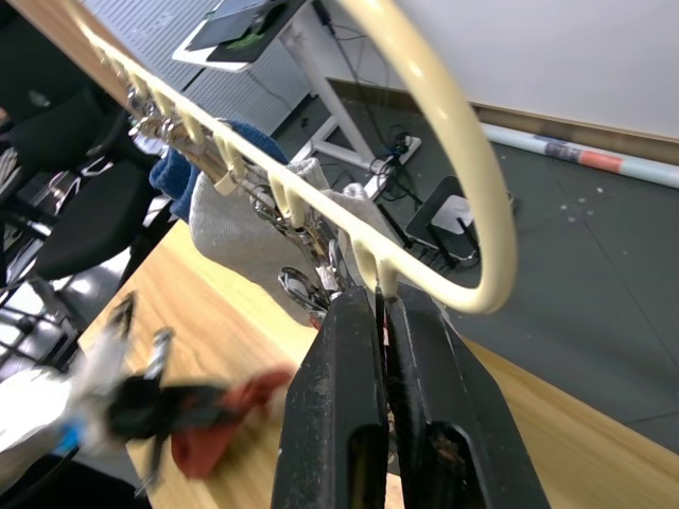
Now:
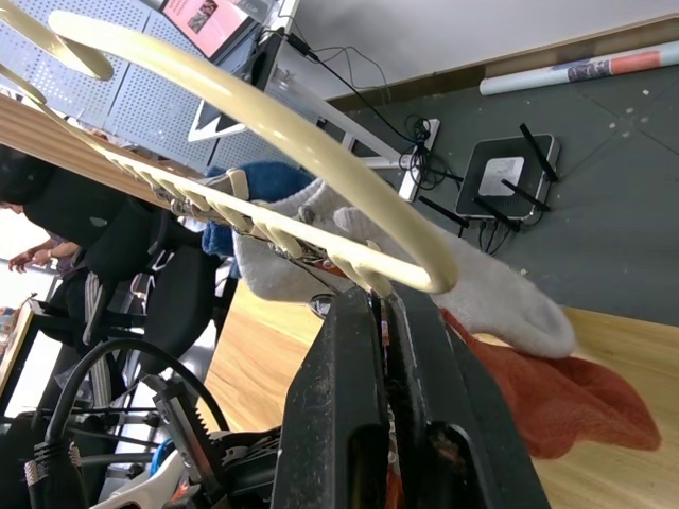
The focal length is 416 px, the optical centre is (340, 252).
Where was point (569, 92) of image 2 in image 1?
[539, 163]
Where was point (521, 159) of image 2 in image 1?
hidden
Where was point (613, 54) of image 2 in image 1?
[586, 146]
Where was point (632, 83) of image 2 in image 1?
[592, 177]
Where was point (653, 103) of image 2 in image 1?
[601, 201]
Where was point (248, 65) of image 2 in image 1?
[265, 8]
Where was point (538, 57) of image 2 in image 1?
[526, 122]
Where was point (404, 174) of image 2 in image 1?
[371, 177]
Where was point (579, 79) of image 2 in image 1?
[552, 155]
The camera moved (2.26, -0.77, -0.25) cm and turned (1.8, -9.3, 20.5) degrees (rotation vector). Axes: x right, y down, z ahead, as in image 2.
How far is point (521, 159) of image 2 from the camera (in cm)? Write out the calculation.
Match in image 1: hidden, so can't triangulate
Estimated depth ≈ 106.2 cm
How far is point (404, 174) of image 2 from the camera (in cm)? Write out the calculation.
Match in image 1: (371, 177)
Lens distortion: small
Corrected for the turn = (371, 177) rotated by (-1.8, 9.3, -20.5) degrees = (412, 171)
Shift in x = 412 − 404 = 8 px, too small to triangulate
Estimated depth ≈ 138.0 cm
